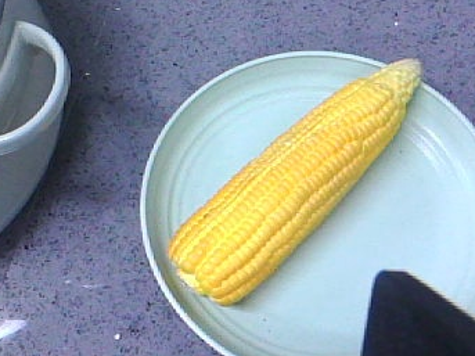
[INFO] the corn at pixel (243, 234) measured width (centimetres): 4.7
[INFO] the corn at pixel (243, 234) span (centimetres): 18.0
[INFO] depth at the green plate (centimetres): 38.6
